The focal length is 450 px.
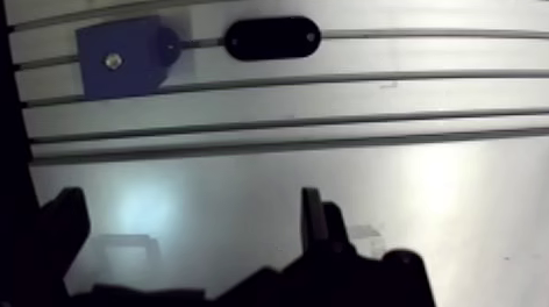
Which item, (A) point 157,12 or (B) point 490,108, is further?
(B) point 490,108

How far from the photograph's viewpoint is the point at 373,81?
49.9 centimetres

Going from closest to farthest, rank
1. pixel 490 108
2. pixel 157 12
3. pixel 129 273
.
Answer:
pixel 157 12 → pixel 490 108 → pixel 129 273

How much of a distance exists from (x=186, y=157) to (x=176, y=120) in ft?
0.150

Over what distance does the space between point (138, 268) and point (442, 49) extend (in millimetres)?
481

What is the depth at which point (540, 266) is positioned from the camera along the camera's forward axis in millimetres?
585

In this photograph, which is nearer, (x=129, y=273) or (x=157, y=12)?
(x=157, y=12)

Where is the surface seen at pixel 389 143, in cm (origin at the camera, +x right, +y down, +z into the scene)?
(13.6, -1.2, 51.8)

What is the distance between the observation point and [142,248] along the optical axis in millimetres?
566

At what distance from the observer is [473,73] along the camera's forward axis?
498 mm

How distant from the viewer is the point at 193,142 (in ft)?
1.730

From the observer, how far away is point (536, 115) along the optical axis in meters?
0.513

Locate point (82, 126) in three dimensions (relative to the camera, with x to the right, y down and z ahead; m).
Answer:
(-0.239, -0.034, 0.519)

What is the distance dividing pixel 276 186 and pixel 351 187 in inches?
3.60

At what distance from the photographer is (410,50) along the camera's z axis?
1.592 feet

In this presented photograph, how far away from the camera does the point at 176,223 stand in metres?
0.554

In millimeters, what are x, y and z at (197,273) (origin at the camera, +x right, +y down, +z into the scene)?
(-104, 162, 581)

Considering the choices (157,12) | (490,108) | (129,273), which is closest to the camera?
(157,12)

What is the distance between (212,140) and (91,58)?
0.574 feet

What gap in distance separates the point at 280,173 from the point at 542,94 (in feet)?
1.173

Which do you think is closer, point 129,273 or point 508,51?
point 508,51

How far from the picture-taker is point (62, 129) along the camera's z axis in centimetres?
52.0

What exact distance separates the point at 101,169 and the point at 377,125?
0.340m
